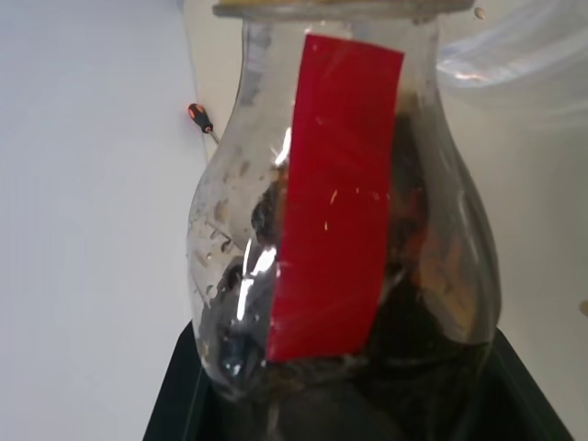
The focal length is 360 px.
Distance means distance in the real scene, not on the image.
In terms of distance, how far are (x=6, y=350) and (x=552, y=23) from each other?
57.9cm

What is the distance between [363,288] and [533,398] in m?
0.035

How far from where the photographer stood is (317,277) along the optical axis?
0.258ft

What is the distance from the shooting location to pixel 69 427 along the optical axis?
413 mm

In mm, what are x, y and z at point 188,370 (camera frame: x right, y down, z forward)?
(-20, 27, 67)

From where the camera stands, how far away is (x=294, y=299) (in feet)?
0.239

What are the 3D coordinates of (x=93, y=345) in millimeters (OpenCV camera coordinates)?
(-254, 154, 454)

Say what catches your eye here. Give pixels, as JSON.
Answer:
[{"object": "red strip", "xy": [334, 193]}]

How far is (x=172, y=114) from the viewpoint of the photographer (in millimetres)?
632

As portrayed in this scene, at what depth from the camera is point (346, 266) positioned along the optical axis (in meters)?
0.084

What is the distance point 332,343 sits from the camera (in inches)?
2.65

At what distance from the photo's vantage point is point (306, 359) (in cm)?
6.4

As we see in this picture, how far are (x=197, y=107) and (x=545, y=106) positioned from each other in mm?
575

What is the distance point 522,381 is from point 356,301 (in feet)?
0.109

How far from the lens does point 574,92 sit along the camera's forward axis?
183 millimetres
